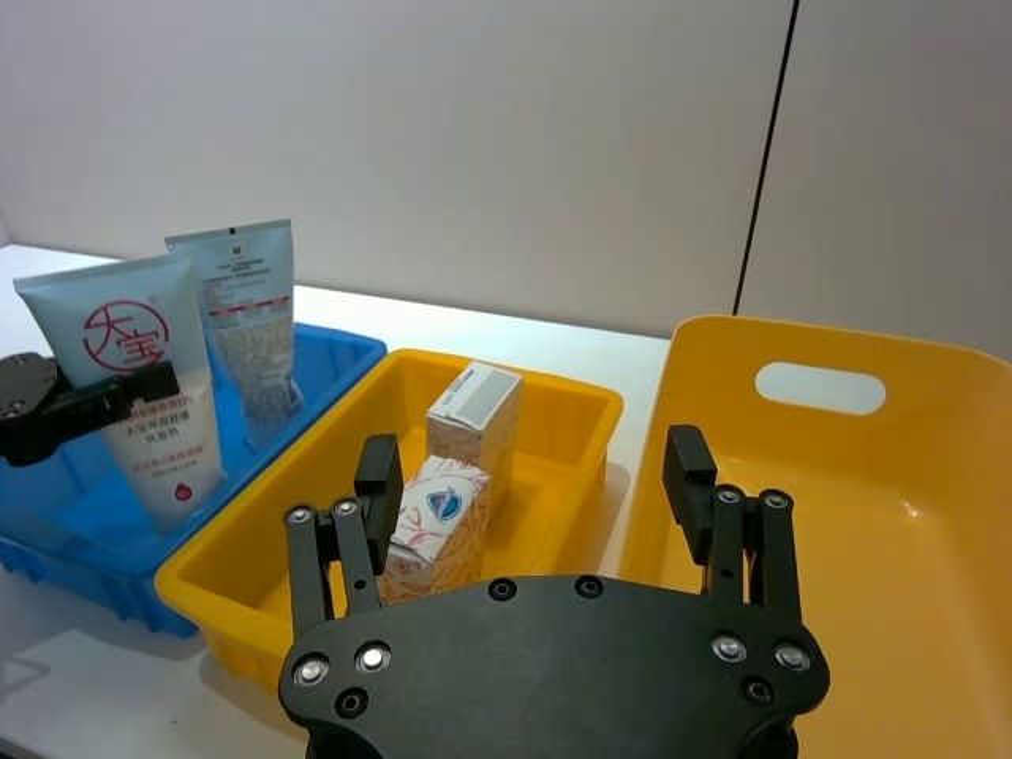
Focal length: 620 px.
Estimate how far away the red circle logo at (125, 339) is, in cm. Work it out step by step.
Physical size ~ 3.5 cm
Edge pixels: (125, 301), (125, 370)
Size in the image = 370 - 301 = 69 px
Depth = focal length * physical size / size in the image = 620 * 3.5 / 69 = 31.4 cm
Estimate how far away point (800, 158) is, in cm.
49.4
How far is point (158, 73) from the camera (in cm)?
62.3
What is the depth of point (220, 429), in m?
0.507
